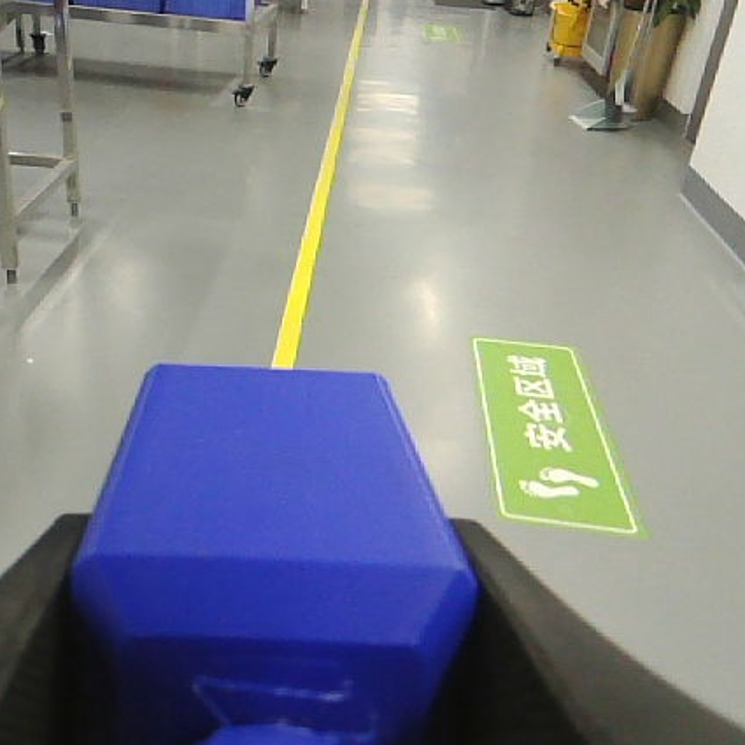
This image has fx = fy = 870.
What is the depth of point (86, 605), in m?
0.10
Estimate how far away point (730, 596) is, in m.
1.57
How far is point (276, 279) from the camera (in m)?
2.61
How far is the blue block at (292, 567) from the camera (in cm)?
10.0
